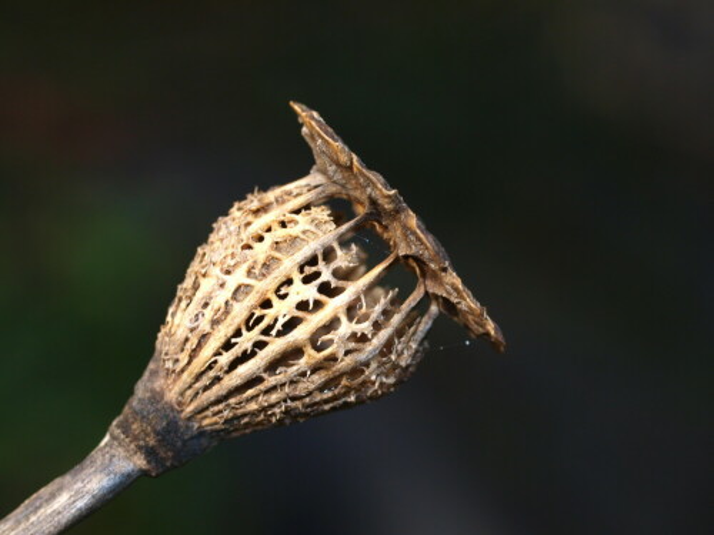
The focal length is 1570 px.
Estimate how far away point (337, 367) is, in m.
0.11
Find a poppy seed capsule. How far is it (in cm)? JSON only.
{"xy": [293, 313], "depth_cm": 11.3}
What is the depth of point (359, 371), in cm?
11.5
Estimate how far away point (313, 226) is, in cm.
11.6
